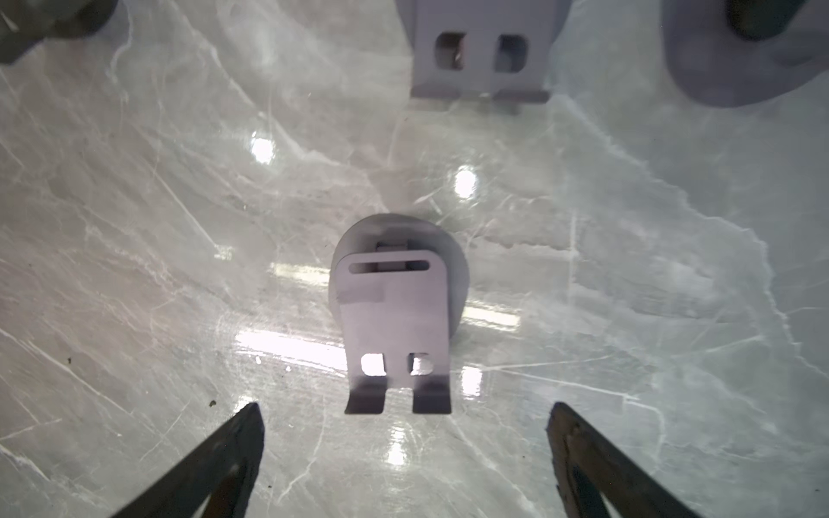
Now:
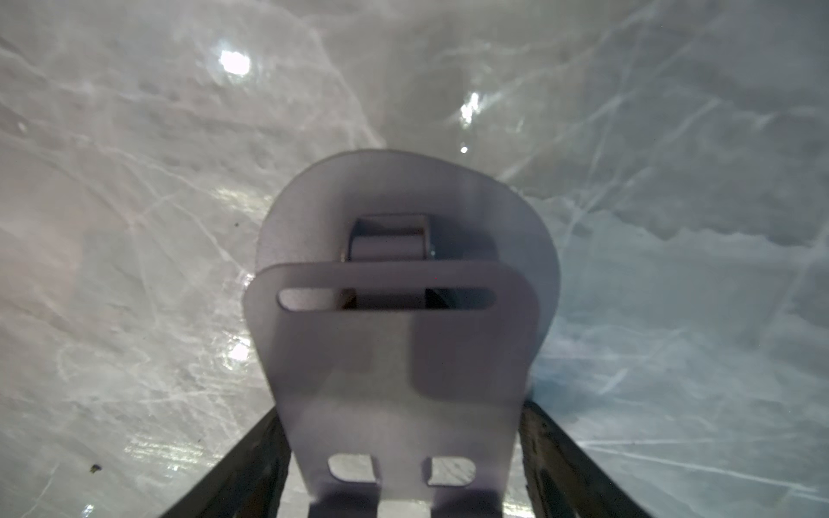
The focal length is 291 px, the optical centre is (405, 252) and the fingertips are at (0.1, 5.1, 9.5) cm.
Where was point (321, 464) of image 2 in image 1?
[357, 362]
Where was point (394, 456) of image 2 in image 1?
[393, 352]
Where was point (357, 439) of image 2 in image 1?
[377, 342]
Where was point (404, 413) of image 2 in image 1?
[398, 324]
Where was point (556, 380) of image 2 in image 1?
[477, 325]
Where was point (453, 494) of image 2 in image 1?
[423, 380]
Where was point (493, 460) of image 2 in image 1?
[440, 352]
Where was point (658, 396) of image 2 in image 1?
[529, 333]
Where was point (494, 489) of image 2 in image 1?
[443, 374]
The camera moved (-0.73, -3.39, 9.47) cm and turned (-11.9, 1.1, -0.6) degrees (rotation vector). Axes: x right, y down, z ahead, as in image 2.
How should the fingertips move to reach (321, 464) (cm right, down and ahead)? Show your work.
Same point in image 1: (357, 362)
Lens distortion: small
With the camera's turn undone = (357, 362) rotated by (11.9, -1.1, 0.6) degrees = (353, 297)
Parallax in y = 297 - 464 = -167 px
Pixels from centre = 297 - 252 = 45 px
Depth = (focal length * move down - pixels from centre * move ahead) / parallax = (291 * (-3.39) - 45 * 9.47) / (-167) = (-986.49 - 426.15) / (-167) = -1412.64 / (-167) = 8.5 cm
Right of the camera ≈ -2.4 cm
Down from the camera ≈ 5.7 cm
From the fingertips = (right, down, depth) - fingertips = (-2.4, 5.7, 8.5) - (0.1, 5.1, 9.5) = (-2.5, 0.6, -1.0) cm
Between the fingers? maybe
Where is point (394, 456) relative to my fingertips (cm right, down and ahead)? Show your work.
Same point in image 1: (393, 352)
Lens distortion: small
With the camera's turn undone = (393, 352) rotated by (11.9, -1.1, 0.6) degrees = (387, 288)
Parallax in y = 288 - 456 = -168 px
Pixels from centre = 288 - 252 = 36 px
Depth = (focal length * move down - pixels from centre * move ahead) / parallax = (291 * (-3.39) - 36 * 9.47) / (-168) = (-986.49 - 340.92) / (-168) = -1327.41 / (-168) = 7.9 cm
Right of the camera ≈ -0.3 cm
Down from the camera ≈ 5.2 cm
From the fingertips = (right, down, depth) - fingertips = (-0.3, 5.2, 7.9) - (0.1, 5.1, 9.5) = (-0.4, 0.1, -1.6) cm
Between the fingers? yes
